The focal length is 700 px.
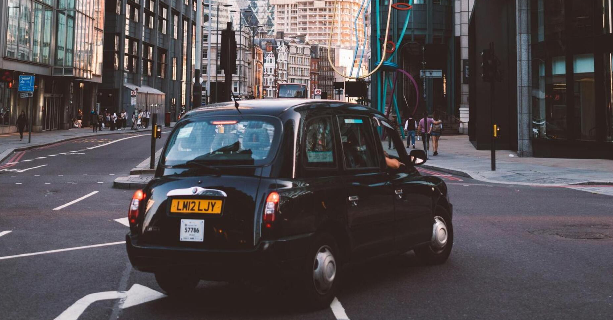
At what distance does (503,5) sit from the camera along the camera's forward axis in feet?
113

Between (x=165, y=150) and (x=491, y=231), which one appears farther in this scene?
(x=491, y=231)

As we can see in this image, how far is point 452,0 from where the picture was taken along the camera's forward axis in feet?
194

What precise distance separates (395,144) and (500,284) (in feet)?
5.87

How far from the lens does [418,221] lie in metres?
7.19

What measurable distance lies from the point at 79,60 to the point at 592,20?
38721 millimetres

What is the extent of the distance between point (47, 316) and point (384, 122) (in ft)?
12.2

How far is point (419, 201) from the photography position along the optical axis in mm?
7244

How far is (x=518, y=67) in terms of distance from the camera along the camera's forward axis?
29439 millimetres

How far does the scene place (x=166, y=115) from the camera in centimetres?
3527

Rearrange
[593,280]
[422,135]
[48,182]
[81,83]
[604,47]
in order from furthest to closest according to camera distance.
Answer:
[81,83] → [422,135] → [604,47] → [48,182] → [593,280]

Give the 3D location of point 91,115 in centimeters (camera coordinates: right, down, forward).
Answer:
(-1772, -368, 5804)

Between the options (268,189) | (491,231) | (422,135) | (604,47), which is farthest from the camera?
(422,135)

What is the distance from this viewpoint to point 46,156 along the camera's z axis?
27786 millimetres

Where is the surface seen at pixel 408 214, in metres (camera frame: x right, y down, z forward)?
(1.02, 0.54, 7.00)

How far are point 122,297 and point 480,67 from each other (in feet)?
102

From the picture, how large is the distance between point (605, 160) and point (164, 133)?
33290mm

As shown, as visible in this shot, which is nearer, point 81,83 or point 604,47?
point 604,47

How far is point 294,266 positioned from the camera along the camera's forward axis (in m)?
5.36

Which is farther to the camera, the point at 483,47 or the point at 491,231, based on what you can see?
the point at 483,47

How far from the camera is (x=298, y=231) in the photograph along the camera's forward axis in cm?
544

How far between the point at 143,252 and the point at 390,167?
8.60ft

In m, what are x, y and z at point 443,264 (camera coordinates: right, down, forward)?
(1.50, 1.14, 7.67)
